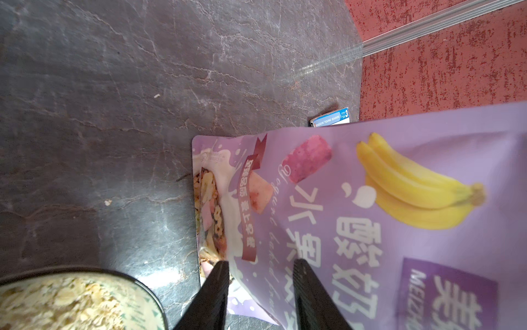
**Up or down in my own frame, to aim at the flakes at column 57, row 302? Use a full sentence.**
To aim directly at the flakes at column 57, row 302, the end effector must shift, in its own camera frame, down.

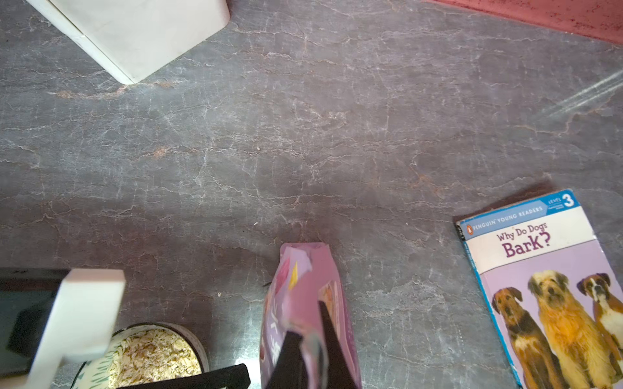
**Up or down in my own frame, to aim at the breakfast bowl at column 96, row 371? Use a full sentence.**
To aim directly at the breakfast bowl at column 96, row 371, the end effector must shift, in its own camera frame, down.

